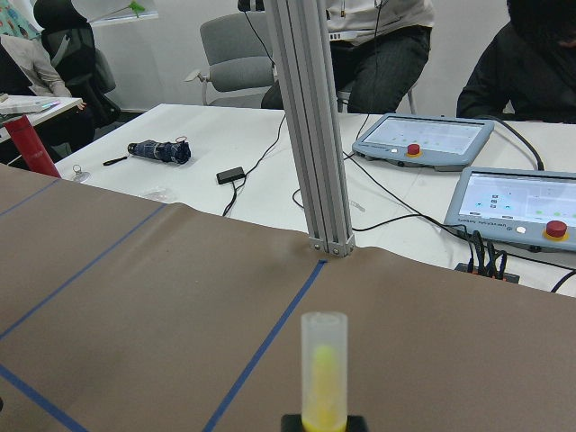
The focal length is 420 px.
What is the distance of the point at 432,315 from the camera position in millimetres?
520

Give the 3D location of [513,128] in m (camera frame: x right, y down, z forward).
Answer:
(0.569, -0.218, 1.048)

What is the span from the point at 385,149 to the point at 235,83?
1.789 metres

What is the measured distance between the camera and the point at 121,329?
603mm

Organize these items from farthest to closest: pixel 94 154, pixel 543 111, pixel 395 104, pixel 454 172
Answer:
pixel 94 154 > pixel 395 104 > pixel 543 111 > pixel 454 172

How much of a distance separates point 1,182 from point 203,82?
1686mm

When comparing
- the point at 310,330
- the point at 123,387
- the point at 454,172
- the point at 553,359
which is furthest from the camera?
the point at 454,172

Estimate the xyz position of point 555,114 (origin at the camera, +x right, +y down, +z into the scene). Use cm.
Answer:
(74.5, -27.8, 115.1)

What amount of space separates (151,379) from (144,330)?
0.088 m

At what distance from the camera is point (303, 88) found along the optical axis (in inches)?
19.50

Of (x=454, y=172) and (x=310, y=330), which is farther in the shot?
(x=454, y=172)

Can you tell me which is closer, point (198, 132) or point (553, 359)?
point (553, 359)

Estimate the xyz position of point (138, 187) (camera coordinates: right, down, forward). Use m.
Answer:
(-0.429, -0.077, 1.186)

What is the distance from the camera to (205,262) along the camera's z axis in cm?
68.9

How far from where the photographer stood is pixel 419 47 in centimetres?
144.8

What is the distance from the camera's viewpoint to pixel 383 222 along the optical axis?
85.1 centimetres

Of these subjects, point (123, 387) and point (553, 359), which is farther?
point (123, 387)

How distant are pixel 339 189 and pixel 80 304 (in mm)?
451

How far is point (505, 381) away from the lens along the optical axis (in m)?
0.436

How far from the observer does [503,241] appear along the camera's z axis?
28.89 inches

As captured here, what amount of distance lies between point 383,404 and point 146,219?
1.920 ft

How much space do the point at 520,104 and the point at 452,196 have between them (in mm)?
594

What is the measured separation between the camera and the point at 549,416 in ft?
1.313
